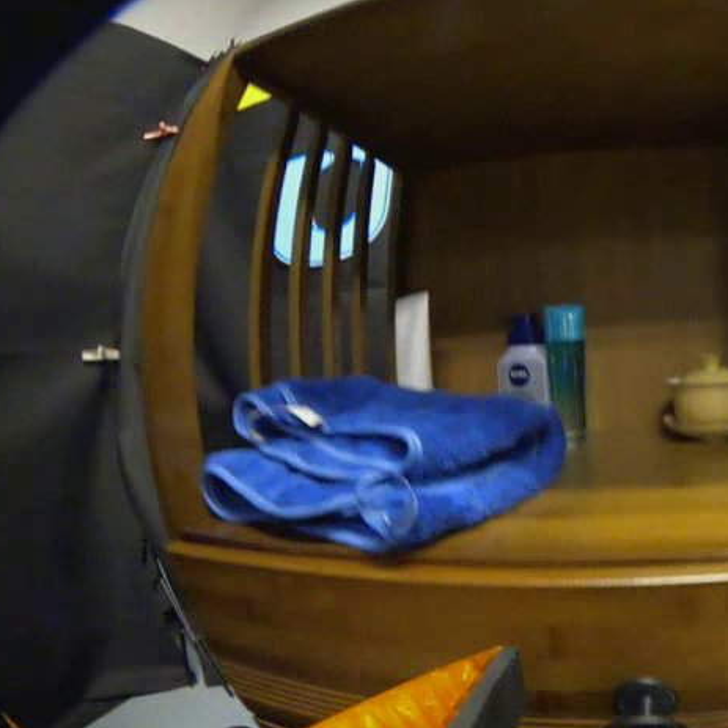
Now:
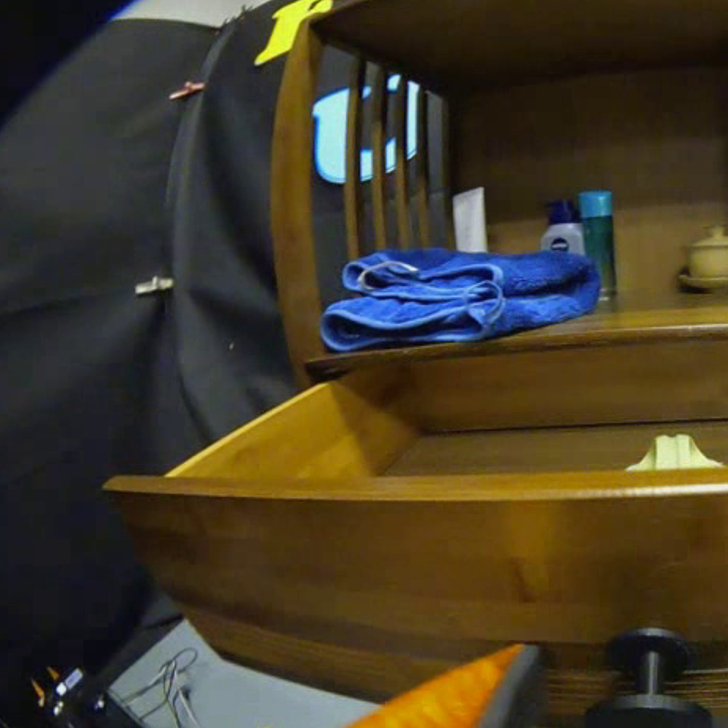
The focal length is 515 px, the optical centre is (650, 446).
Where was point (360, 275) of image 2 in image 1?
[252, 417]
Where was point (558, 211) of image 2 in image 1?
[520, 329]
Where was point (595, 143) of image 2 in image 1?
[569, 239]
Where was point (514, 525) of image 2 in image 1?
moved
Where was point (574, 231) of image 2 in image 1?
[537, 357]
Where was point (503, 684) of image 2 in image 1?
on the gripper
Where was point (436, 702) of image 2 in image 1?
on the gripper
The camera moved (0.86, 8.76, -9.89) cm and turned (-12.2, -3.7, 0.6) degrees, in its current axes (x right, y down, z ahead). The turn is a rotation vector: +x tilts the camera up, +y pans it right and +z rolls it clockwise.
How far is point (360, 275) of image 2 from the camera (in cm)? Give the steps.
Match in image 1: (252, 417)
Lens distortion: too large to triangulate
Depth by eye ≈ 33.9 cm
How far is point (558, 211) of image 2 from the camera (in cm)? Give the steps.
Match in image 1: (520, 329)
Lens distortion: too large to triangulate
Depth by eye ≈ 54.0 cm
